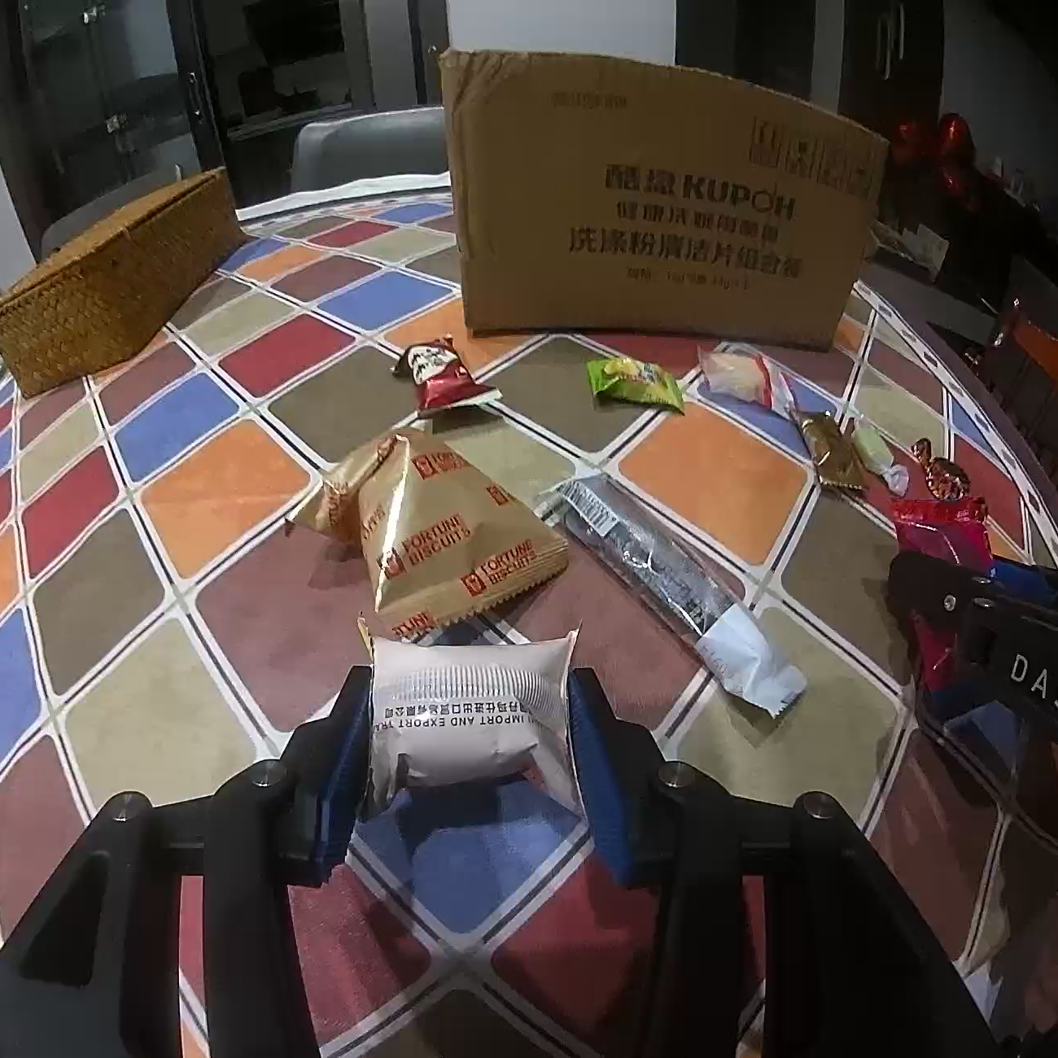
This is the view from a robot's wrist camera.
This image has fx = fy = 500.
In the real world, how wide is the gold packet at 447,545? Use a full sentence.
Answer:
The span of the gold packet at 447,545 from edge to edge is 62 millimetres.
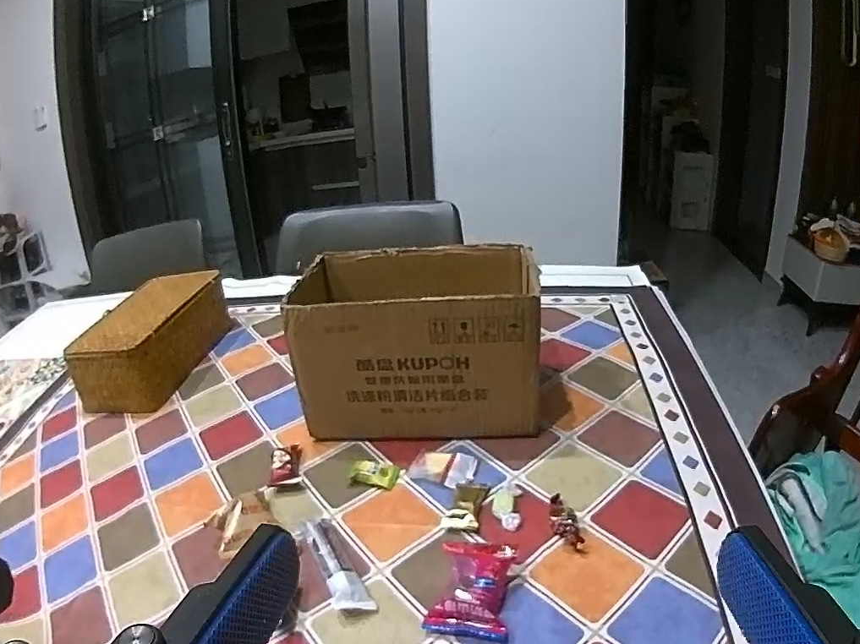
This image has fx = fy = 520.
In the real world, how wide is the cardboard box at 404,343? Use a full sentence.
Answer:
The span of the cardboard box at 404,343 from edge to edge is 226 millimetres.
